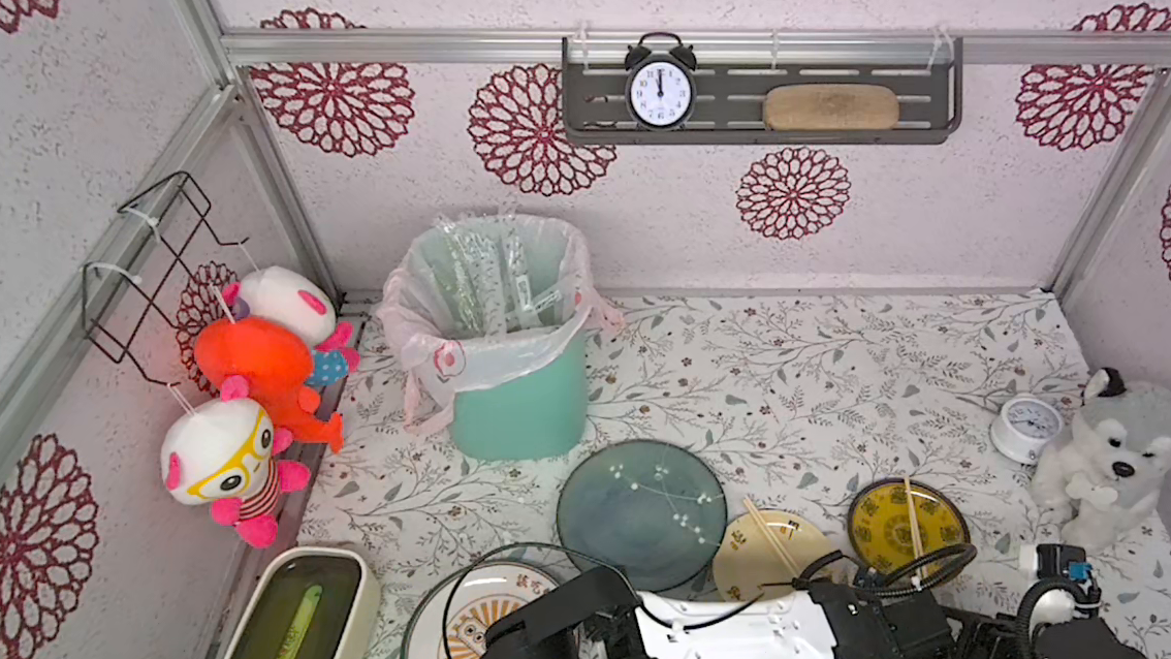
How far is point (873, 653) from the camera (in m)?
0.602
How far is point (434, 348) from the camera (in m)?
0.825
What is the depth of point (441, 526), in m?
0.978
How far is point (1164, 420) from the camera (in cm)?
83.1
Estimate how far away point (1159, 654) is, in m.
0.876
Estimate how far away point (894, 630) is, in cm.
66.1
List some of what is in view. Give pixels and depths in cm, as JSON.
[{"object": "red orange plush toy", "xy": [249, 352], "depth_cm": 91.3}, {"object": "wooden brush", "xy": [785, 107], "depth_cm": 92.6}, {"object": "white plush doll yellow glasses", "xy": [245, 477], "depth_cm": 83.6}, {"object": "white container green inside", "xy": [296, 599], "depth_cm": 86.6}, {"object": "small white round gauge", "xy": [1025, 422], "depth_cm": 103.1}, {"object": "husky plush toy", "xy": [1103, 476], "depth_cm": 86.1}]
